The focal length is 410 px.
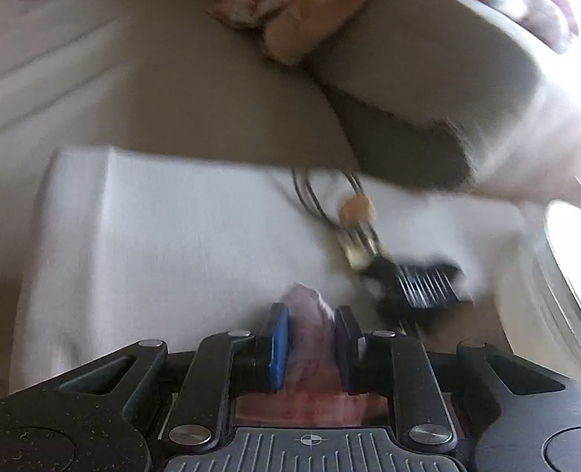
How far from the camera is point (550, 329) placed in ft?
0.30

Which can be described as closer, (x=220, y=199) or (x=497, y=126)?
(x=220, y=199)

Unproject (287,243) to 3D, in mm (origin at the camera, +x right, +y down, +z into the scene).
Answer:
(-1, 3, 203)

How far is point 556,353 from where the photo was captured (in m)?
0.09

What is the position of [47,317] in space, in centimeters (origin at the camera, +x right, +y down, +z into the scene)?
(-9.2, 3.1, 13.3)

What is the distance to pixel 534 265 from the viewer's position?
0.345 feet

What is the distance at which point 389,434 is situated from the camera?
63 millimetres

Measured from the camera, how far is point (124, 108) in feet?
1.08

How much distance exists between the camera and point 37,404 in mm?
63

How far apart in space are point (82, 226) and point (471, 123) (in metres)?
0.24

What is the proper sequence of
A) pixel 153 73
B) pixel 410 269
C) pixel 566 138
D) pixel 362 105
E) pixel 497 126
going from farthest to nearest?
pixel 362 105 > pixel 153 73 > pixel 566 138 > pixel 497 126 > pixel 410 269

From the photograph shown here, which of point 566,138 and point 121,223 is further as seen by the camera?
point 566,138

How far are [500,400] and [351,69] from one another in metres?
0.44

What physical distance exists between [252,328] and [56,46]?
385 mm

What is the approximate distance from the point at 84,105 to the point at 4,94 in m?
0.08

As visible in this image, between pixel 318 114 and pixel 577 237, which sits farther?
pixel 318 114

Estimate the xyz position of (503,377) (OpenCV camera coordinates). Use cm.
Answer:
(4.8, 3.2, 8.0)

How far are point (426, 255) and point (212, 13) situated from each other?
0.51 metres

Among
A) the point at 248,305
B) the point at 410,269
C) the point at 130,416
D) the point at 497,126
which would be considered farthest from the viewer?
the point at 497,126

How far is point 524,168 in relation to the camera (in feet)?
0.98

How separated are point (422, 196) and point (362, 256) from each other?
0.305 ft

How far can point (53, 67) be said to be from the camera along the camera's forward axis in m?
0.33

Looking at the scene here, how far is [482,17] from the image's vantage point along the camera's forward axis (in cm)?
28.3
